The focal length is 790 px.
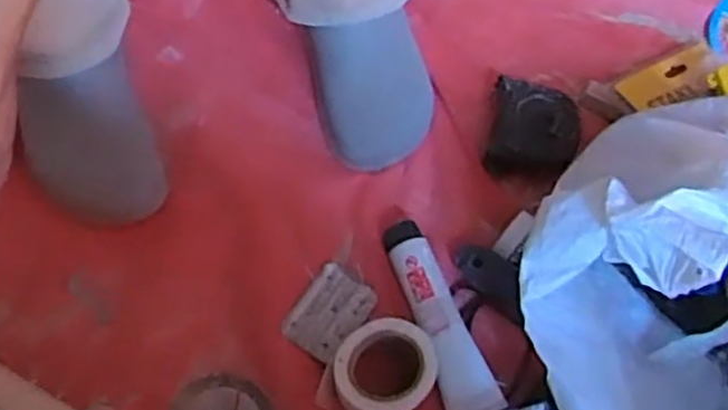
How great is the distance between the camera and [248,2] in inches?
30.37

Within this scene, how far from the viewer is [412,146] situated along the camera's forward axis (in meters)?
0.710

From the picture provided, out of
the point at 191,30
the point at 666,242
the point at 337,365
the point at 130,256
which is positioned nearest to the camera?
the point at 666,242

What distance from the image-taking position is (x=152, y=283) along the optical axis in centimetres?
67.3

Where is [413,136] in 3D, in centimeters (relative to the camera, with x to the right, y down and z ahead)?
(4.5, -6.1, 71.2)

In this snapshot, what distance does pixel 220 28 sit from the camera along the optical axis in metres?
0.763

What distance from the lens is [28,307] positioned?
658 millimetres

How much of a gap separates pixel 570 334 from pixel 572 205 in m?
0.095

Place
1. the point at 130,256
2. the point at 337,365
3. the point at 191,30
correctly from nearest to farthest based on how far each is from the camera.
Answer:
the point at 337,365 < the point at 130,256 < the point at 191,30

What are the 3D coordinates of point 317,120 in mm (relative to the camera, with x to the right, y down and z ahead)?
(-43, -78, 730)

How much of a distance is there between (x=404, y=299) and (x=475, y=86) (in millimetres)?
228

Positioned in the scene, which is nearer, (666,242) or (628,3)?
(666,242)

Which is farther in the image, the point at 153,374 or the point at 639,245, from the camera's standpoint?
the point at 153,374

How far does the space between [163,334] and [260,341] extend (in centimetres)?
8.2

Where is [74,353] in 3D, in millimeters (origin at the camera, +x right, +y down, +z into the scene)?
(-240, 123, 647)

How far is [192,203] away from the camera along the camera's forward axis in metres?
0.704

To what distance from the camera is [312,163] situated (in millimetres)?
715

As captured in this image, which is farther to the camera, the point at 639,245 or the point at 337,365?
the point at 337,365

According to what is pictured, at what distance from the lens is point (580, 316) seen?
591 mm

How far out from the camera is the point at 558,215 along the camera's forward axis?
1.874 feet

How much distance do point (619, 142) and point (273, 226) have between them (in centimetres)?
29.7

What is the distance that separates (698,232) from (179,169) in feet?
1.440

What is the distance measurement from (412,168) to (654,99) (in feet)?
0.789
